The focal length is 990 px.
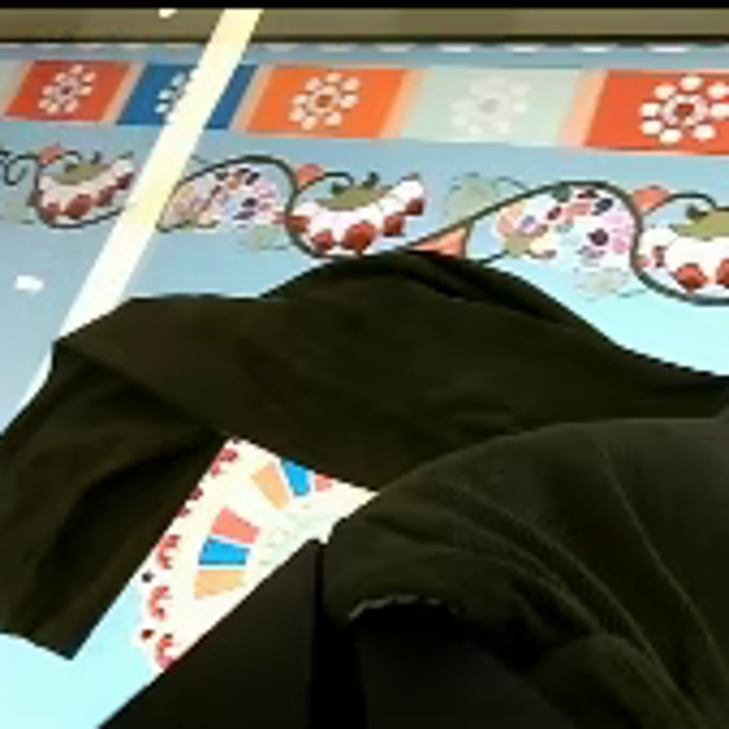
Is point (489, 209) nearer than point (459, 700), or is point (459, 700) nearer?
point (459, 700)

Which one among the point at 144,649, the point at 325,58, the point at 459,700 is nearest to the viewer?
the point at 459,700

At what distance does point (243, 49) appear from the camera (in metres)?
0.939

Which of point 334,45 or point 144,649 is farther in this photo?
point 334,45

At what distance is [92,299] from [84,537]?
0.254 m

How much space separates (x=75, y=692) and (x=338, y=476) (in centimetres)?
22.6

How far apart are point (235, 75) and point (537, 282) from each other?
387mm

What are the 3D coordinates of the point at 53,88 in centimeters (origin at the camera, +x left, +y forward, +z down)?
(31.6, 100.8, -28.0)

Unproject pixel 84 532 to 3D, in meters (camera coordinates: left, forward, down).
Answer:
(0.188, 0.649, 0.113)

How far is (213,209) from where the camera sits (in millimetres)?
842

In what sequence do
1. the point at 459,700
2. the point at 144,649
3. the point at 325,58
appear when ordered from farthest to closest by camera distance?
the point at 325,58 > the point at 144,649 > the point at 459,700

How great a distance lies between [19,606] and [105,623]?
0.193 feet

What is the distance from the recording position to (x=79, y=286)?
842mm

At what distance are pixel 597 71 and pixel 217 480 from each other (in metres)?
0.427

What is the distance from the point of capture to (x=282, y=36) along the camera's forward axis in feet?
3.049

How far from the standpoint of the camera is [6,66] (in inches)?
41.59

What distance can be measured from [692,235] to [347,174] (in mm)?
275

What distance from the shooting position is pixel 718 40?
2.513 feet

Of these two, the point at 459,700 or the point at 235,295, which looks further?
the point at 235,295

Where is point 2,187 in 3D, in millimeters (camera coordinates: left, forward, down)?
(350, 950, -171)

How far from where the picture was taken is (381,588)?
13.8cm

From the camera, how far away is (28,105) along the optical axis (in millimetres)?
1006

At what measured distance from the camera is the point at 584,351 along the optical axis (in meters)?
0.623
